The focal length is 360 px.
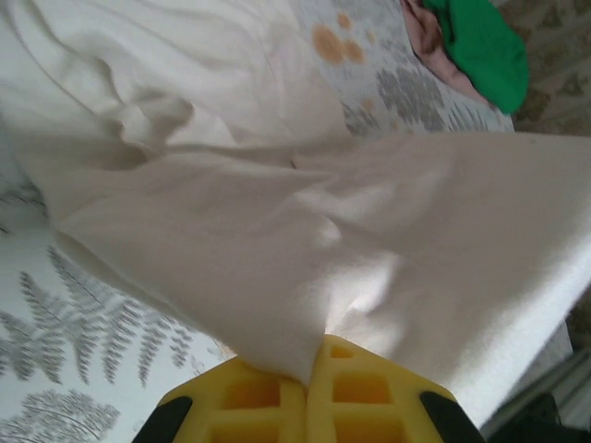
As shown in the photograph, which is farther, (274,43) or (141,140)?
(274,43)

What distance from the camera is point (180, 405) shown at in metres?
0.06

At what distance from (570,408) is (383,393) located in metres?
0.67

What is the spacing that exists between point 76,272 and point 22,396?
0.06m

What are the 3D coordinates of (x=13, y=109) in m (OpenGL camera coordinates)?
(-0.157, 0.062, -0.196)

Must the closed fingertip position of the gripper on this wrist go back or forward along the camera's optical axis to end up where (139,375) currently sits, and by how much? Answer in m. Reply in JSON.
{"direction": "forward", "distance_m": 0.116}

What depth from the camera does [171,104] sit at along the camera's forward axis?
0.789 ft

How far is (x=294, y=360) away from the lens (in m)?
0.07

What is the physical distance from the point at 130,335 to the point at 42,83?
154mm

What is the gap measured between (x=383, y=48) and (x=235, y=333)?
46.7cm

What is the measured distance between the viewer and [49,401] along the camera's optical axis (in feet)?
0.60

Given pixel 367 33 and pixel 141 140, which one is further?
pixel 367 33

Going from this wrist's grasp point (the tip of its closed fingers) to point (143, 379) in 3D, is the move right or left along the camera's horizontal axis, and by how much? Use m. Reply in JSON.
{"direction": "left", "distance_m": 0.093}

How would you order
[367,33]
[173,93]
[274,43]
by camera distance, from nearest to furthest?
1. [173,93]
2. [274,43]
3. [367,33]

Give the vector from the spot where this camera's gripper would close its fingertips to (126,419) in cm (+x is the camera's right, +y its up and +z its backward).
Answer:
(-9.8, -7.7, -10.6)

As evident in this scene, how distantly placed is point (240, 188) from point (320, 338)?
14.3 centimetres

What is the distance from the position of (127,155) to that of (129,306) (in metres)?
0.09

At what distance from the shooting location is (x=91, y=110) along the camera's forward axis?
216 millimetres

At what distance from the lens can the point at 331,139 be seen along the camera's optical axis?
34.6 centimetres

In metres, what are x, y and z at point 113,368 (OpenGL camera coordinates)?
(-0.105, -0.083, -0.202)

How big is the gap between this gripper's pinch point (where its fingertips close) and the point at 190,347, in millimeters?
161

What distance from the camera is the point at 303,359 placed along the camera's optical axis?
75 millimetres

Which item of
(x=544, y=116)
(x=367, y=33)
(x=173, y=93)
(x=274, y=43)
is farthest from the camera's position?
(x=544, y=116)

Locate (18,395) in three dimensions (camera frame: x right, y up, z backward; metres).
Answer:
(-0.138, -0.086, -0.176)

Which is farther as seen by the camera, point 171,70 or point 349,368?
point 171,70

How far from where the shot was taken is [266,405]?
0.236ft

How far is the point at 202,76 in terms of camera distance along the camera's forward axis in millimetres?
267
